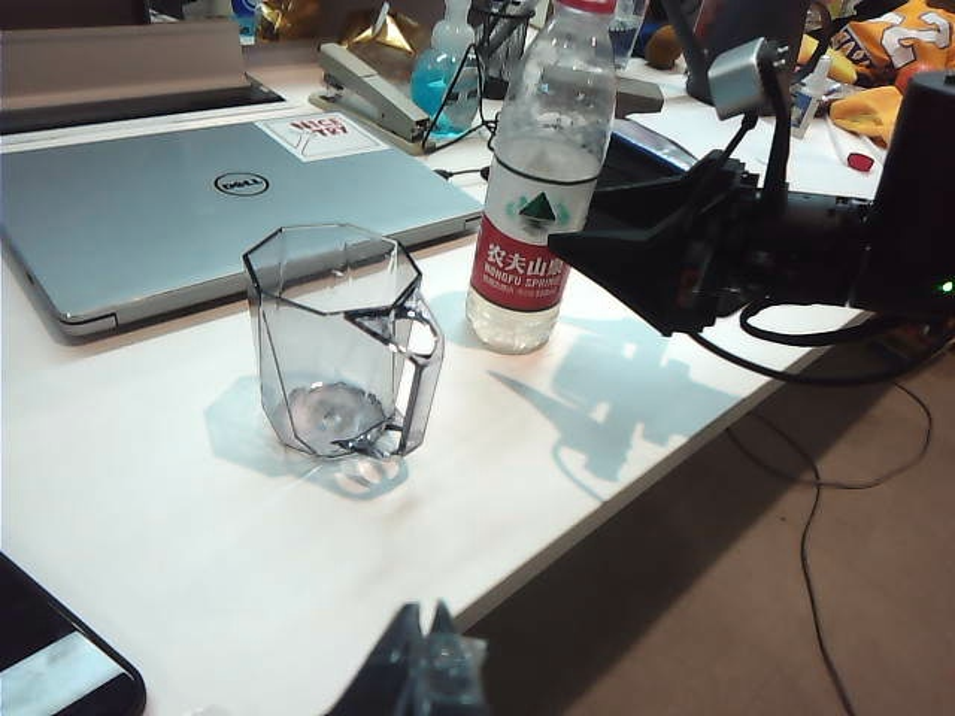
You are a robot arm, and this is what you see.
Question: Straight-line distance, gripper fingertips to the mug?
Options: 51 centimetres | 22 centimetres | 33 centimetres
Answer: 22 centimetres

